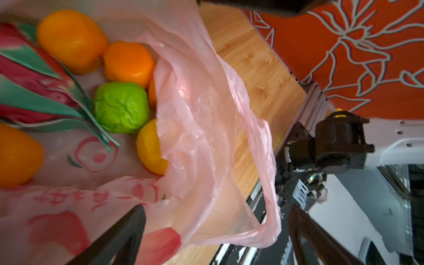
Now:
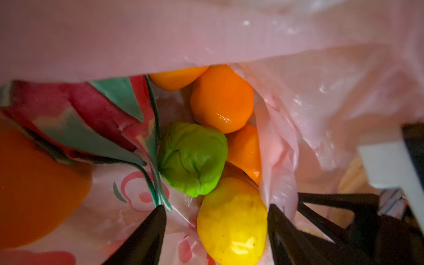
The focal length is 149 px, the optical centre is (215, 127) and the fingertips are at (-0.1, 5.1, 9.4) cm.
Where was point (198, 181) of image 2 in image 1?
[128, 113]
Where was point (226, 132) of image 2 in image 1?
[139, 83]
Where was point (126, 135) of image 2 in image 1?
[51, 87]
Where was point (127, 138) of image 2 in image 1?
[54, 89]
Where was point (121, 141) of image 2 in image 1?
[51, 96]
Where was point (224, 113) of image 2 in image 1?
[131, 70]
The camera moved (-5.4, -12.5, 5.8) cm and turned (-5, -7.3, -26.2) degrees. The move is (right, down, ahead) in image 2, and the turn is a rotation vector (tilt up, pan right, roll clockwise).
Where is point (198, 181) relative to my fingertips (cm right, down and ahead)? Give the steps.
Same point in image 1: (128, 113)
Lens distortion: small
Corrected for the turn = (128, 113) rotated by (5, 7.3, 26.2) degrees = (167, 70)
Parallax in y = 70 - 181 = -111 px
Pixels from centre = 70 - 127 = -57 px
Depth = (focal length × move down - pixels from centre × move ahead) / parallax = (149 × (-12.5) - (-57) × 5.8) / (-111) = (-1862.5 - (-330.6)) / (-111) = -1531.9 / (-111) = 13.8 cm
Right of the camera ≈ -1.6 cm
Down from the camera ≈ 4.7 cm
Offset = (right, down, depth) - fingertips = (-1.6, 4.7, 13.8) - (-0.1, 5.1, 9.4) = (-1.5, -0.4, 4.4) cm
Between the fingers? no
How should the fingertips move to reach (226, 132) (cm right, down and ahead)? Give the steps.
Same point in image 1: (139, 83)
Lens distortion: small
Corrected for the turn = (139, 83) rotated by (5, 7.3, 26.2) degrees = (188, 46)
Parallax in y = 46 - 132 = -86 px
Pixels from centre = 46 - 127 = -81 px
Depth = (focal length × move down - pixels from centre × move ahead) / parallax = (149 × (-12.5) - (-81) × 5.8) / (-86) = (-1862.5 - (-469.8)) / (-86) = -1392.7 / (-86) = 16.2 cm
Right of the camera = (x - centre x) × depth / focal length = (226 - 215) × 16.2 / 149 = 1.2 cm
Down from the camera = (y - centre y) × depth / focal length = (132 - 127) × 16.2 / 149 = 0.5 cm
Offset = (right, down, depth) - fingertips = (1.2, 0.5, 16.2) - (-0.1, 5.1, 9.4) = (1.3, -4.6, 6.8) cm
Between the fingers? no
